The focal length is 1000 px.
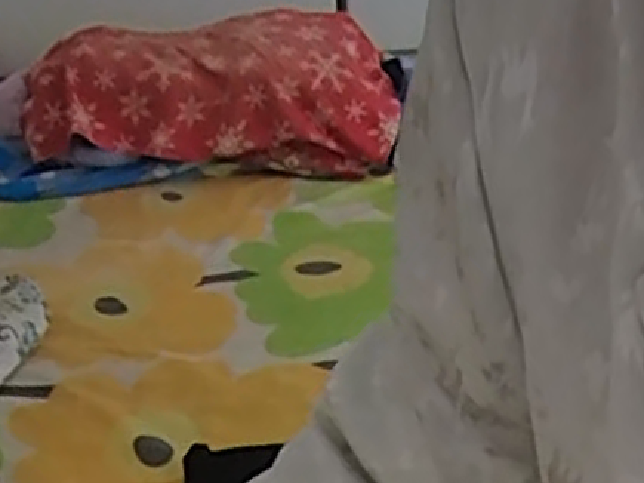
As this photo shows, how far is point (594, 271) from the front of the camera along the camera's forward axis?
259 millimetres

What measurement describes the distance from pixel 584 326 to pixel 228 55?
54.15 inches

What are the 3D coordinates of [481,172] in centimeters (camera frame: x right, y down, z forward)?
(4.4, -1.9, 27.6)

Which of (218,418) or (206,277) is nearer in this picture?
(218,418)

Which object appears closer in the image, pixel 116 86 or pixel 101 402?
pixel 101 402

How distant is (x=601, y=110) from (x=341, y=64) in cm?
135.9

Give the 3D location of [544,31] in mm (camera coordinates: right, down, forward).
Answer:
(56, -53, 255)

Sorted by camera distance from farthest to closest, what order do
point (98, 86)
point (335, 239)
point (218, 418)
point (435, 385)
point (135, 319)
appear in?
1. point (98, 86)
2. point (335, 239)
3. point (135, 319)
4. point (218, 418)
5. point (435, 385)

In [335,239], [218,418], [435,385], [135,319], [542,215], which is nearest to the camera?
[542,215]

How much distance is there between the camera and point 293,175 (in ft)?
5.249

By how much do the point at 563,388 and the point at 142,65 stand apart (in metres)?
1.454

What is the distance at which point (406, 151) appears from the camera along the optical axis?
33.8 centimetres

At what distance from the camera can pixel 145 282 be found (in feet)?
4.157

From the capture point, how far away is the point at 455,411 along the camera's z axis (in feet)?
1.169

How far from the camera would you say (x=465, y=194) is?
0.284 m

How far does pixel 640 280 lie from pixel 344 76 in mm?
1376

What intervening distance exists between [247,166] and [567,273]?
4.444 feet

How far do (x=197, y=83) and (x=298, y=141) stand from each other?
18.4cm

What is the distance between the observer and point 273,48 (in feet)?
5.136

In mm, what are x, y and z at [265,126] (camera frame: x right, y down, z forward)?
(-87, -178, 1541)

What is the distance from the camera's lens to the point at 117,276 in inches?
50.59

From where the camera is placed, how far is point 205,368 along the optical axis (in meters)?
1.072

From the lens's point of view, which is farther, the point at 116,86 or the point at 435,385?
the point at 116,86
